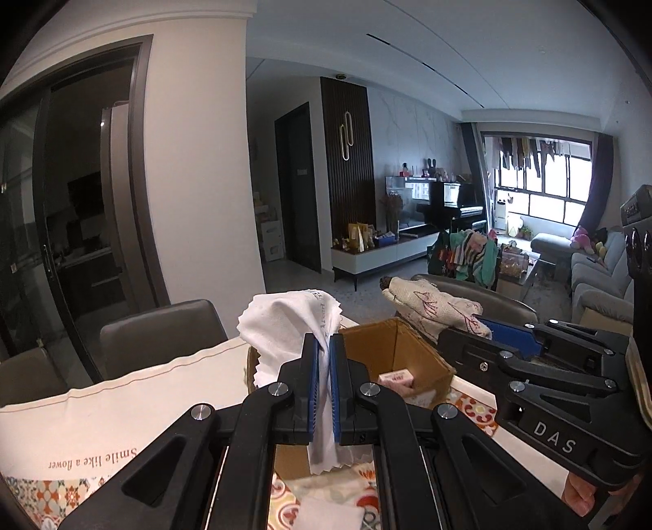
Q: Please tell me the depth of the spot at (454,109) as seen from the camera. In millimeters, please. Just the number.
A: 3116
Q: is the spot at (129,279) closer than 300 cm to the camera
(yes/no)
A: yes
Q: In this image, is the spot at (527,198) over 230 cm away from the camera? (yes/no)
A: yes
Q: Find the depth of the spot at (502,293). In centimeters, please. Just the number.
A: 156.7
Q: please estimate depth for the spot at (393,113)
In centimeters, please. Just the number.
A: 268.0
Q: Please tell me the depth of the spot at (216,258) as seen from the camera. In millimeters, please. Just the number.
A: 1293
